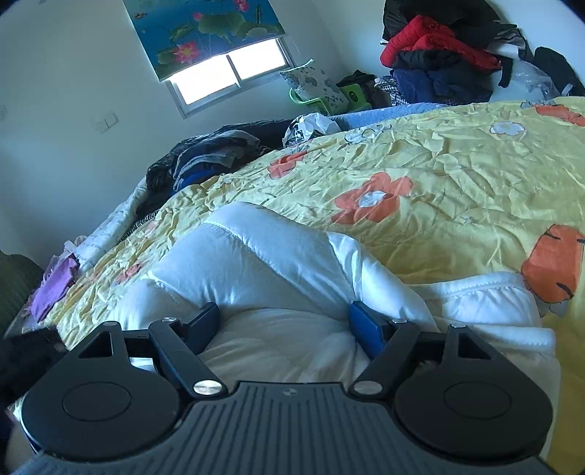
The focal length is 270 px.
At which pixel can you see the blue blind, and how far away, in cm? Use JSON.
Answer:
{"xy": [204, 32], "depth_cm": 169.0}

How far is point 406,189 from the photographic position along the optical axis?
266mm

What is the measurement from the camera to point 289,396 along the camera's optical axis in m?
0.054

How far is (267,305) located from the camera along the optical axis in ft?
0.447

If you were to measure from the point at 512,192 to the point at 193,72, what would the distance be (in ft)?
7.685

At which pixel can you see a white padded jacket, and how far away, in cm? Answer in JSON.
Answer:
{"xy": [263, 278], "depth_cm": 14.1}

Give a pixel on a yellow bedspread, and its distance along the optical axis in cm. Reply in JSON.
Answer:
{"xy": [457, 175], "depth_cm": 24.6}

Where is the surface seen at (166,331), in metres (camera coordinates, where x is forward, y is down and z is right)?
(0.084, 0.030, -0.042)

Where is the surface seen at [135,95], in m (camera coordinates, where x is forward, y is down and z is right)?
(1.648, -1.173, -1.204)

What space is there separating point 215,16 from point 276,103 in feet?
3.367

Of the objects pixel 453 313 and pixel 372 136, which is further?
pixel 372 136

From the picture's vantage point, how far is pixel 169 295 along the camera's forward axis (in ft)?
0.442

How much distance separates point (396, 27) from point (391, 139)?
4.395ft

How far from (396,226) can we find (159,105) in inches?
86.05

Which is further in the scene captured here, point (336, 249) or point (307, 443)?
point (336, 249)

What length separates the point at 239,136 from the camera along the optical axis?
0.805m

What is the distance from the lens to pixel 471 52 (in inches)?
33.75

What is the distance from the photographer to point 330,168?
42.7 centimetres

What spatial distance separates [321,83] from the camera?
1.891m

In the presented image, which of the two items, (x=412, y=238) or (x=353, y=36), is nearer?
(x=412, y=238)
